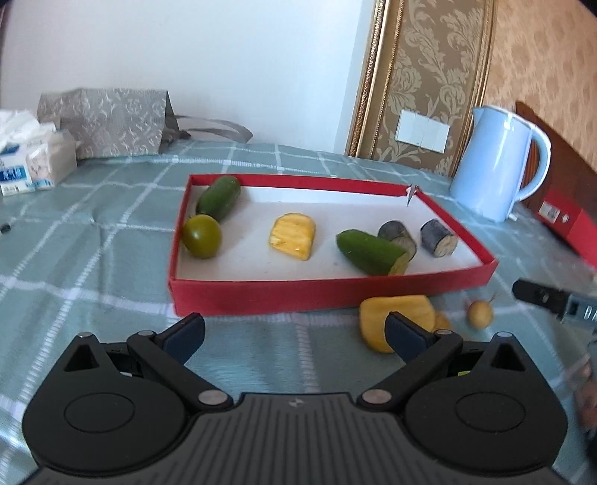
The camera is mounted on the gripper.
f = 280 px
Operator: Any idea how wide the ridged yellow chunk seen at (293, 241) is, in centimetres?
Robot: 4.0 cm
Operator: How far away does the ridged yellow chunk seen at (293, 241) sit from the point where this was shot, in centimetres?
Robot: 24.2 cm
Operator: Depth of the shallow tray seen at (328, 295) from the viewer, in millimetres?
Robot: 192 mm
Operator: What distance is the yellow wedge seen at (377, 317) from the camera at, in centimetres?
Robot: 17.6 cm
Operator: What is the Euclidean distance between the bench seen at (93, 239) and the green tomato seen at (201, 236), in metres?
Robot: 0.125 m
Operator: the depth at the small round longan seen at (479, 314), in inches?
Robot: 8.0 in
